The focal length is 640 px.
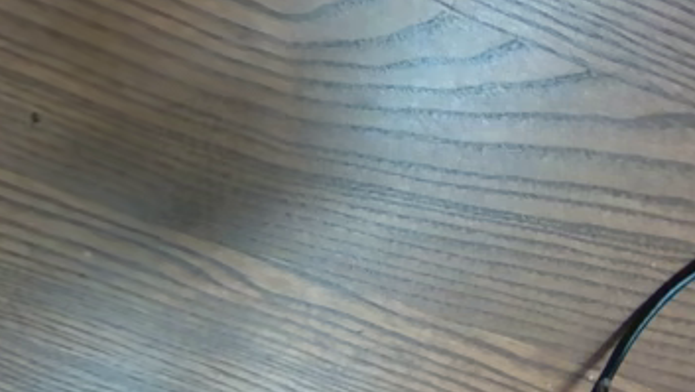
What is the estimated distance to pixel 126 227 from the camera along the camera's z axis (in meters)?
0.259

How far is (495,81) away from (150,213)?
15.0 cm

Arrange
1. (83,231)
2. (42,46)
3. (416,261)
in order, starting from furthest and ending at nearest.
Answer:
(416,261), (83,231), (42,46)

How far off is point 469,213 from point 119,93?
152 millimetres

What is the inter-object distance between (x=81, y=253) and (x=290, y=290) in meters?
0.090

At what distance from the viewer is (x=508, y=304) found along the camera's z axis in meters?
0.290

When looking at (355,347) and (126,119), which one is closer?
(126,119)

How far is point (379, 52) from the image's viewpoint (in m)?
0.254

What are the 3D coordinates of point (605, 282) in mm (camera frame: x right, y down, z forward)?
(113, 38, 293)

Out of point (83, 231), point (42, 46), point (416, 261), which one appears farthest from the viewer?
point (416, 261)

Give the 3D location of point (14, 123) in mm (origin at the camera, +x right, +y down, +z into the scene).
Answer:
(-132, -29, 242)

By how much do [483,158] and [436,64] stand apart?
0.044 m

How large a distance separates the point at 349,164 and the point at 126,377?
0.447ft

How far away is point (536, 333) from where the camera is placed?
0.295 meters

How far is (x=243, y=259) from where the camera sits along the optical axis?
26.9 centimetres

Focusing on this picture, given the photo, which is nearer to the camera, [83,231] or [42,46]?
[42,46]

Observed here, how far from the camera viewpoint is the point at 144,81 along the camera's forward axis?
245 mm

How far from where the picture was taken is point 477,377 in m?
0.297

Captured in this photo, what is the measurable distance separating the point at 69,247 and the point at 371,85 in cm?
14.1

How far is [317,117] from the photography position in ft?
0.845

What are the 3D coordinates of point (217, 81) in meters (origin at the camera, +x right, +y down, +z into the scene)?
(-0.051, -0.045, 0.249)

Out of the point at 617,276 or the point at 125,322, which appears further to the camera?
the point at 617,276

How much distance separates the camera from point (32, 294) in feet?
0.856
